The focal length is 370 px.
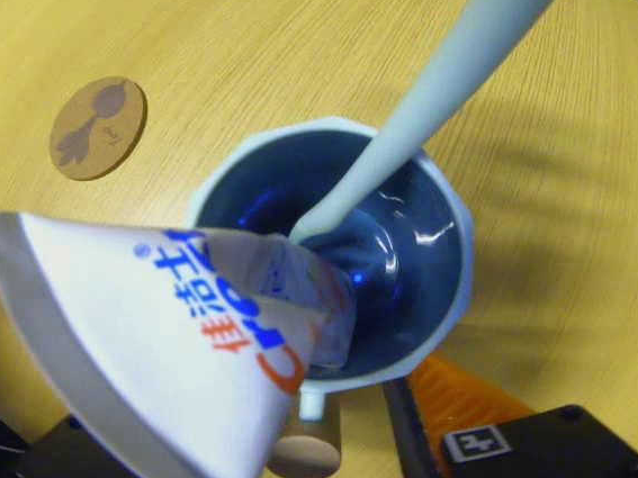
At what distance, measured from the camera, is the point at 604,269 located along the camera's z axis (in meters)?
0.170

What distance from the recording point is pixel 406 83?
7.70 inches

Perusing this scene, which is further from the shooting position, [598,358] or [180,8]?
[180,8]

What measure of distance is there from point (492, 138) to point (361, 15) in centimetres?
13.4

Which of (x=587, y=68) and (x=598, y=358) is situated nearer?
(x=598, y=358)

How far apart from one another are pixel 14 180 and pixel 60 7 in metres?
0.234

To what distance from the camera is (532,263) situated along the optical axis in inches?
6.89

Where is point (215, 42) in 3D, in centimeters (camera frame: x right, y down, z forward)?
(-7.4, -15.3, 20.9)

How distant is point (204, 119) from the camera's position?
0.662ft

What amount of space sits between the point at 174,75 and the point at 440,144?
181 millimetres

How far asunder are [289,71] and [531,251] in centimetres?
19.0

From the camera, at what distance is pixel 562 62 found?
0.620ft

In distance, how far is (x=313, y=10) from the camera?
8.15 inches

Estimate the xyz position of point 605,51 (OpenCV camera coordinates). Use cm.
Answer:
(24.3, -16.6, 18.8)

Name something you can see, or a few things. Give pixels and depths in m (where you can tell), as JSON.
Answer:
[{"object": "round wooden knob", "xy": [302, 450]}, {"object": "round brown coaster", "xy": [98, 127], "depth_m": 0.206}, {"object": "mint-green toothbrush", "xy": [446, 70]}, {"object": "white toothpaste", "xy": [164, 340]}, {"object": "pale blue-grey cup", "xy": [333, 250]}]

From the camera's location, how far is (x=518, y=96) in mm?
188

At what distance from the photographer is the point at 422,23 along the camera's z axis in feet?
0.657
